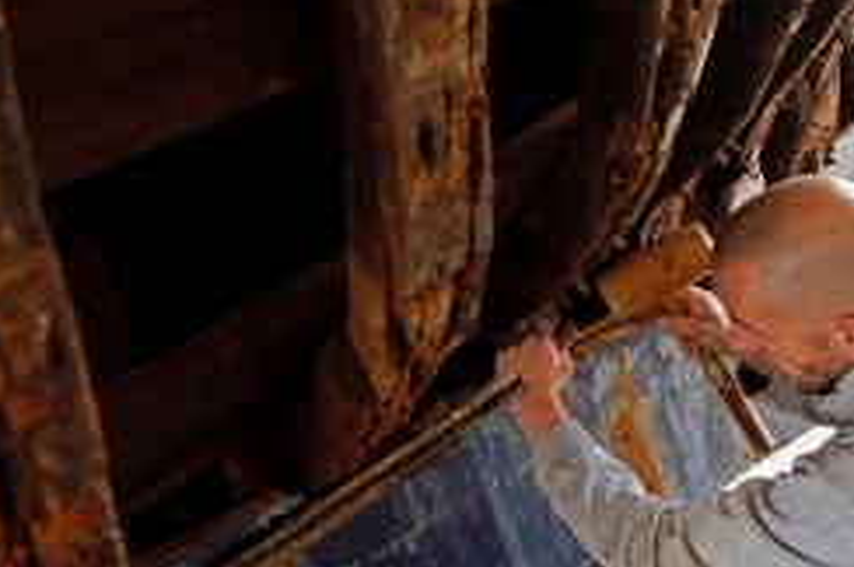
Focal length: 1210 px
1. From this vantage point, how far off is the wooden mallet located at x=666, y=295, in m? Reply in plain English.
The image puts the wooden mallet located at x=666, y=295 at a depth of 1.51 meters.
